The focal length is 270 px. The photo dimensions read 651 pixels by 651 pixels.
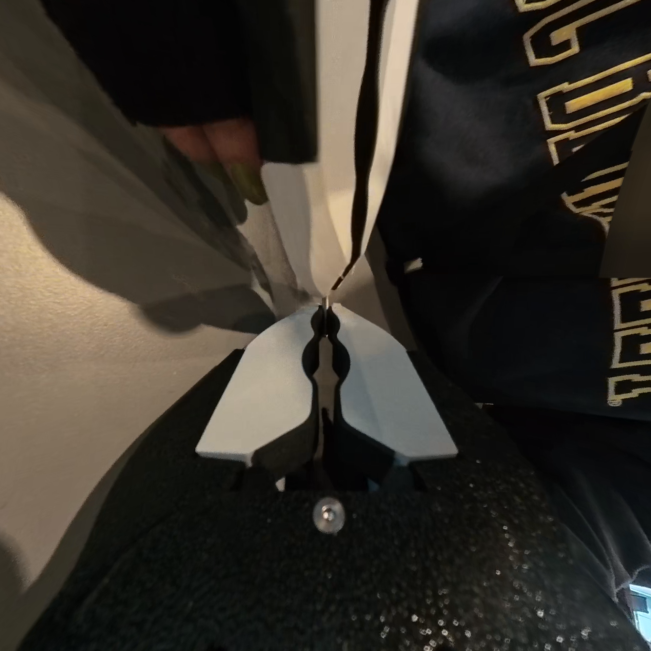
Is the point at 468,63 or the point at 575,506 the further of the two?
the point at 575,506

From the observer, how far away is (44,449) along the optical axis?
0.070 m

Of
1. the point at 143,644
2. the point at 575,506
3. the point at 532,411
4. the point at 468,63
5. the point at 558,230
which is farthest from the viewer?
the point at 532,411

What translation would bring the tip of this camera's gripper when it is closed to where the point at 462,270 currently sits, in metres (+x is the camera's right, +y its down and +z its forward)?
(0.091, -0.028, 0.039)

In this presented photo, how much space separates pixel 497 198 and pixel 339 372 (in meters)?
0.125

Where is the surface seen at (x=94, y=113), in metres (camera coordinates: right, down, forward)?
(-0.074, -0.068, 0.087)

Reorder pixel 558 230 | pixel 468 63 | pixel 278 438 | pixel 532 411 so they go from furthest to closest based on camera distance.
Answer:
1. pixel 532 411
2. pixel 558 230
3. pixel 468 63
4. pixel 278 438

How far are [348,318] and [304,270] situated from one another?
0.032m

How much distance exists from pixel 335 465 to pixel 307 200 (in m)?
0.128

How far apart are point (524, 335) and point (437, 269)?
0.069 m

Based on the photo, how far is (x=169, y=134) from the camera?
81 millimetres

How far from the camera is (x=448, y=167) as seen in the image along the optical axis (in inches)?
5.55

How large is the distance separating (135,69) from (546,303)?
0.660 ft

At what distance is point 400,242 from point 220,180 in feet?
0.442

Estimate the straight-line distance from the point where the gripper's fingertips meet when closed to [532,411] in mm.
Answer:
187

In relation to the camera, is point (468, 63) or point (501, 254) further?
point (501, 254)

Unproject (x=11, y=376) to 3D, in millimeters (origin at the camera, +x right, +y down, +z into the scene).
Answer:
(-77, 13, 67)

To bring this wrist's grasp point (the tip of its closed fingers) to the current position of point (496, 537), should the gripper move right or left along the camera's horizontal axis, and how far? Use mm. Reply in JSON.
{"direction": "right", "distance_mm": 29}

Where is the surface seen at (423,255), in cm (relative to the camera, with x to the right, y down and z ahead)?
(7.2, -5.2, 20.0)

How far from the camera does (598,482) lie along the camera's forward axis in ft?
0.610

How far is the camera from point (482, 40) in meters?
0.118

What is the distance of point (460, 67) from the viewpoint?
126mm

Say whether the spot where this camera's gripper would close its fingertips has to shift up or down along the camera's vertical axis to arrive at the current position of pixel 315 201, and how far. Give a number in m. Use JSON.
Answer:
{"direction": "up", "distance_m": 0.022}

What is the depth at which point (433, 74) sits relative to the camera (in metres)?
0.131

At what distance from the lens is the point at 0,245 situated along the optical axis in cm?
6.9

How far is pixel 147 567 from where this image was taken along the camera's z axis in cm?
4.3

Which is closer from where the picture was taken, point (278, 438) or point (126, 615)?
point (126, 615)
